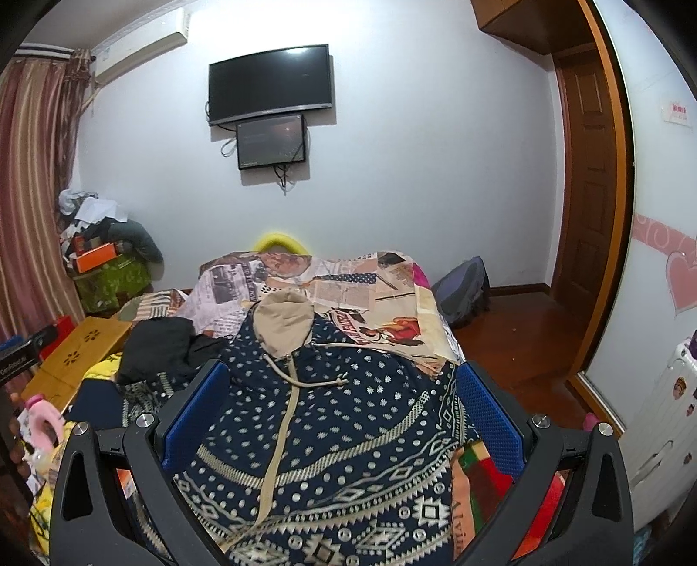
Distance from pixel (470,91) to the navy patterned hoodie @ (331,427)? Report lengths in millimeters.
About 1862 mm apart.
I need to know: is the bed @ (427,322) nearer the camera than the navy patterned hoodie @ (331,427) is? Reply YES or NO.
NO.
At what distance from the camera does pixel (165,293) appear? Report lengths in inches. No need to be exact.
Looks like 41 in.
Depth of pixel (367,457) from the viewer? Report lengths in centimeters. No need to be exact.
Roughly 24 cm from the viewpoint.
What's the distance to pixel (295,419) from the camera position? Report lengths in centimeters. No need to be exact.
Looks like 33 cm.
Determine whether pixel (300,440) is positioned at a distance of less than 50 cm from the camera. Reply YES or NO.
YES.
